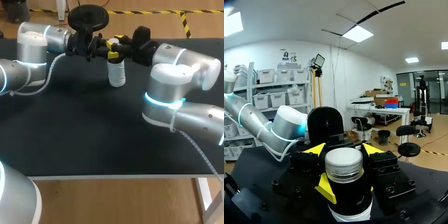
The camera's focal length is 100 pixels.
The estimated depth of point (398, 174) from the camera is 0.06 m.
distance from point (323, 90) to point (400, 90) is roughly 4.24 m
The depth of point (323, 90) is 2.30 m.
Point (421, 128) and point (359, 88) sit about 2.28 m from each other.
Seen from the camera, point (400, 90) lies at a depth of 4.29 m.
